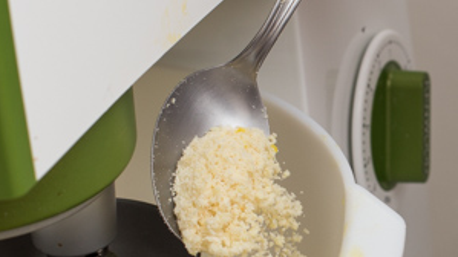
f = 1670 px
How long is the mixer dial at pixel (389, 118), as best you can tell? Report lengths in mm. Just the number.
77
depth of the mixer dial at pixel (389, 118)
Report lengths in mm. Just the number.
742
